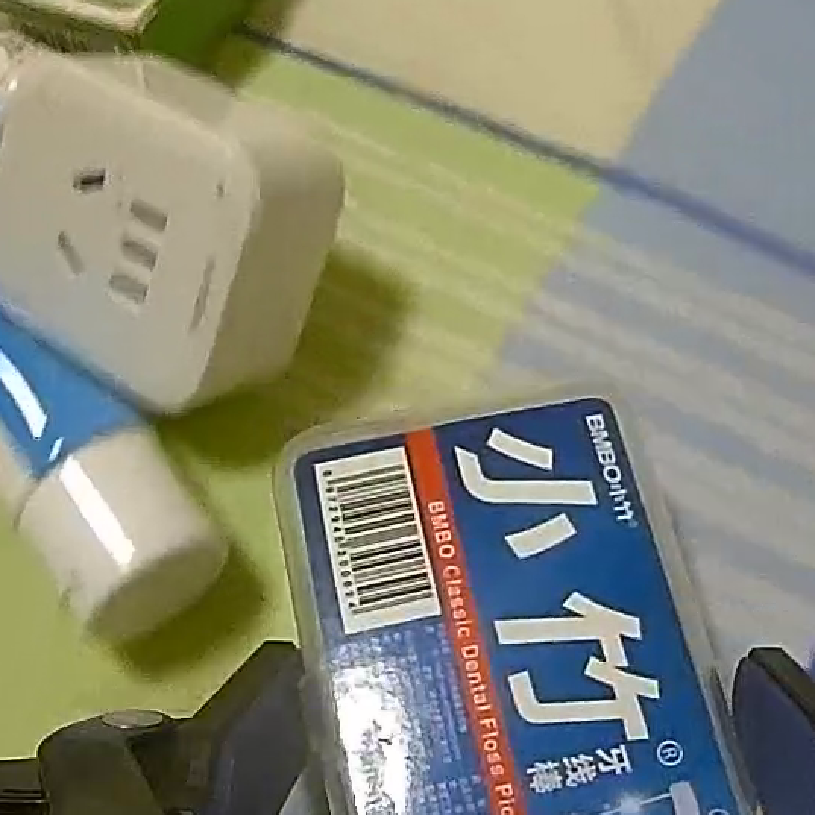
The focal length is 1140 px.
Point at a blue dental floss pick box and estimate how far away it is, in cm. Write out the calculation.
Pixel: (522, 736)
Edges: (320, 731), (709, 648)
Span in pixels = √((709 - 320)² + (731 - 648)²) = 398 px
Actual span ≈ 4.6 cm
Depth = focal length × actual span / span in pixels = 1140 × 4.6 / 398 = 13.2 cm
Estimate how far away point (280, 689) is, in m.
0.125
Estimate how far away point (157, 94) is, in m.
0.173
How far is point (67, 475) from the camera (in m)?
0.162
